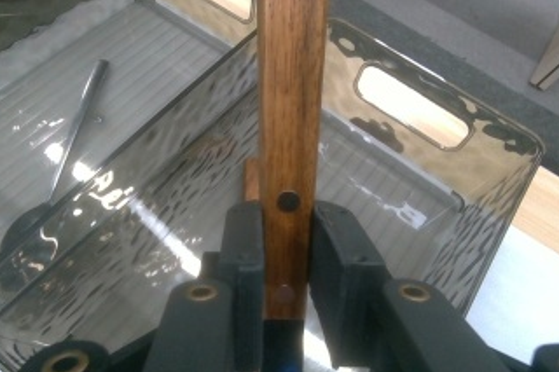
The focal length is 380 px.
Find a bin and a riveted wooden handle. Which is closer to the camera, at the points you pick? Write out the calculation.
Bin: at (484, 206), depth: about 24.1 cm
Riveted wooden handle: at (289, 128), depth: about 8.3 cm
Depths: 8.3 < 24.1
Answer: riveted wooden handle
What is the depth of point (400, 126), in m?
0.278
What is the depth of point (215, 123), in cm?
20.2
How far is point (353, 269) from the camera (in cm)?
7.2
